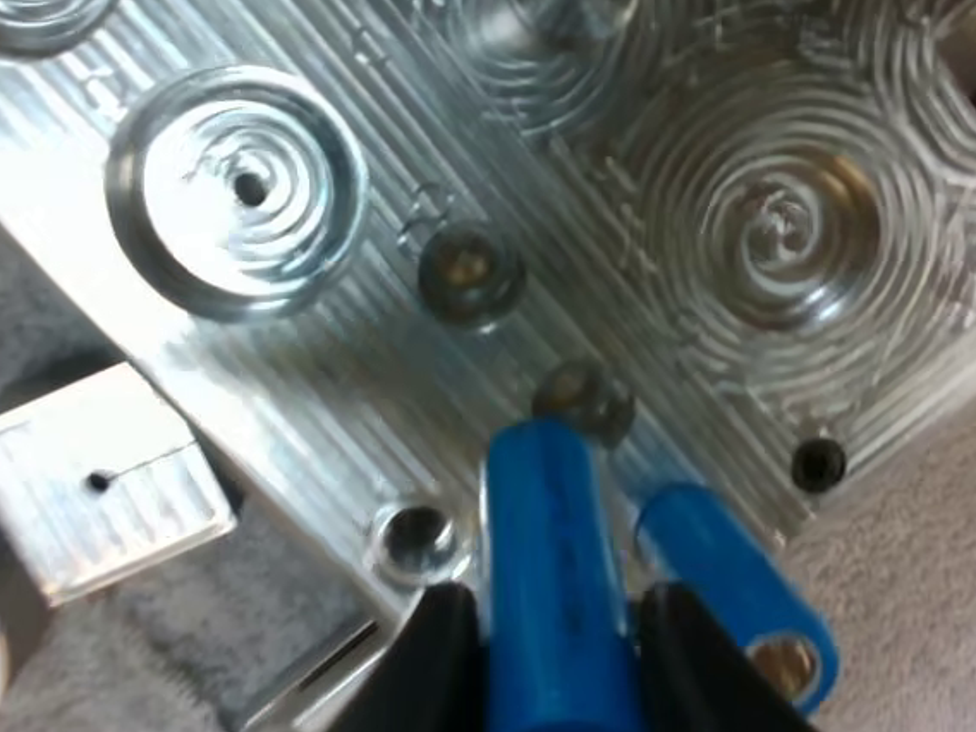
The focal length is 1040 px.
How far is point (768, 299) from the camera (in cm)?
18.3
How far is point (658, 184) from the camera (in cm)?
17.5
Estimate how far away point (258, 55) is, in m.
0.163
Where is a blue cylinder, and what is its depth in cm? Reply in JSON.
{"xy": [564, 674], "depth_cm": 9.5}
